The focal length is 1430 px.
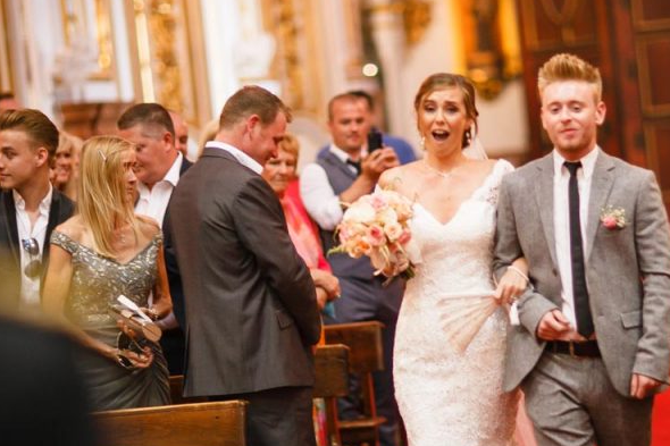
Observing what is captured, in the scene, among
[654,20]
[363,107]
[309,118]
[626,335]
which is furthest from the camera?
[654,20]

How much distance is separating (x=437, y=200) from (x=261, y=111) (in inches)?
29.3

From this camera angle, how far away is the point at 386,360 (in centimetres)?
804

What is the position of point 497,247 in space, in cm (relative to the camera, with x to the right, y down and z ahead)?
(59, 9, 521)

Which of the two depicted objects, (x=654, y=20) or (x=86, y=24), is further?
(x=654, y=20)

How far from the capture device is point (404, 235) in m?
5.22

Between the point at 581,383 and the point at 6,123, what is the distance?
2538 mm

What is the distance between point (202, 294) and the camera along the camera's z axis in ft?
17.3

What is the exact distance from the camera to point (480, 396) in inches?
204

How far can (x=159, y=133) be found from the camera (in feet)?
22.4

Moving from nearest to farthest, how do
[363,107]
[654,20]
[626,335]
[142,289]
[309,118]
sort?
[626,335] → [142,289] → [363,107] → [309,118] → [654,20]

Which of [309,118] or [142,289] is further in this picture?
[309,118]

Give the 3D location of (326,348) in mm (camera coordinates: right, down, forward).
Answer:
(-39, 582, 6616)

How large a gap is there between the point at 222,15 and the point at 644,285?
9344 millimetres

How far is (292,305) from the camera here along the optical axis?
208 inches

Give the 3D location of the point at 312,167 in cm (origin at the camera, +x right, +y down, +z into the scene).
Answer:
(-13, -32, 827)

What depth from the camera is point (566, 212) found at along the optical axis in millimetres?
4961

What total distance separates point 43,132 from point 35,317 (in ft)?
14.8

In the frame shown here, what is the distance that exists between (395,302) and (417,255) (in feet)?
9.30

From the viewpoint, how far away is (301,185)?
327 inches

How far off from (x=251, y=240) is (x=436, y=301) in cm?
73

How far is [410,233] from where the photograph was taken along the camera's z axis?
5.27 meters

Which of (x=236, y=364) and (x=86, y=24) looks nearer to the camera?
(x=236, y=364)
